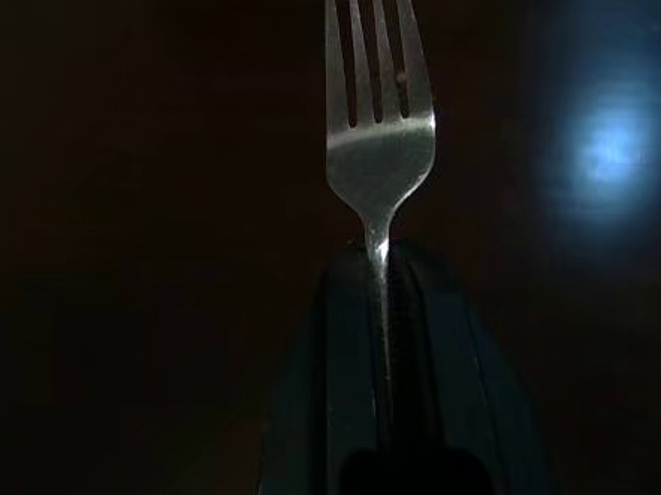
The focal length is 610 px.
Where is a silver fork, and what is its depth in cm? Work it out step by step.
Position in the image: (377, 159)
Edges: (326, 171), (428, 171)
Span in pixels = 428 - 326 = 102 px
Real span ≈ 2.0 cm
Depth = focal length · real span / span in pixels = 610 · 2.0 / 102 = 12.0 cm
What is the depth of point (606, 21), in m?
0.377
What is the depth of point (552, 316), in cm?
20.3
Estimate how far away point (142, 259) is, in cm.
25.0
